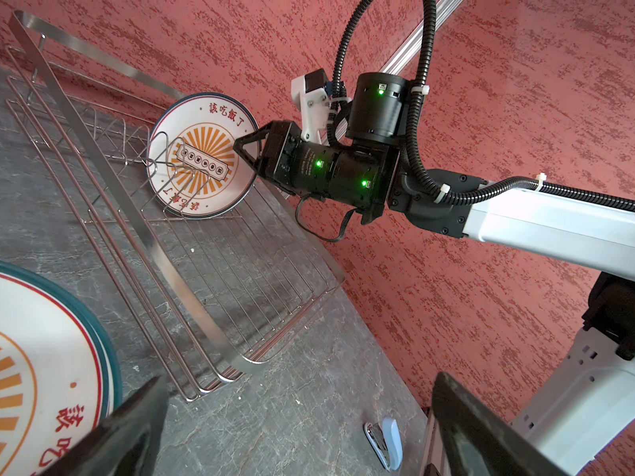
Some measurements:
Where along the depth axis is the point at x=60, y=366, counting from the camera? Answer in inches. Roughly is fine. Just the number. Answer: 7
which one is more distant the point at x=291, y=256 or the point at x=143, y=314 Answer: point at x=291, y=256
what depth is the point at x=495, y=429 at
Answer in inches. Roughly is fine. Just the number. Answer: 3
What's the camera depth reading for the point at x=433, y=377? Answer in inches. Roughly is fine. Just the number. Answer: 28
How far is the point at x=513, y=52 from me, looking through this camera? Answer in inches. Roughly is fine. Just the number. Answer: 27
